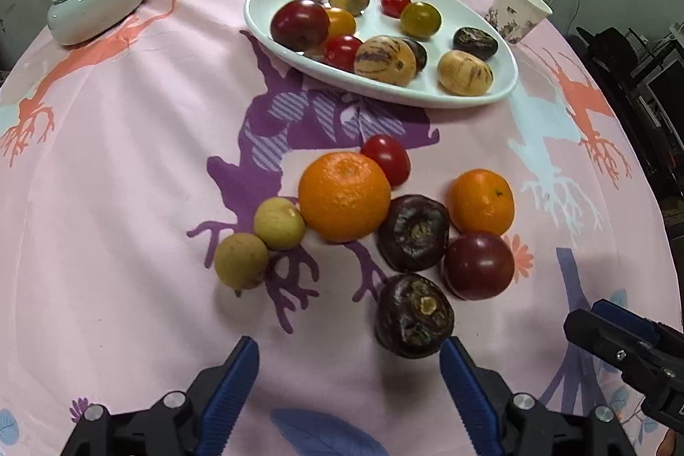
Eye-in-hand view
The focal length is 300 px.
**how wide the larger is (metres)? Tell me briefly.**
0.045 metres wide.

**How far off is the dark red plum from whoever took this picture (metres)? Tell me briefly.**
Close to 0.144 metres.

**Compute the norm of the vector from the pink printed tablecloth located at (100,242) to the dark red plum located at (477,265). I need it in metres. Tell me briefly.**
Close to 0.216 metres.

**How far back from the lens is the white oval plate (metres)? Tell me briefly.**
0.190 metres from the camera.

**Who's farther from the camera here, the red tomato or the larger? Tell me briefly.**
the red tomato

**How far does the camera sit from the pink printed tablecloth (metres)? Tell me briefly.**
About 0.139 metres from the camera.

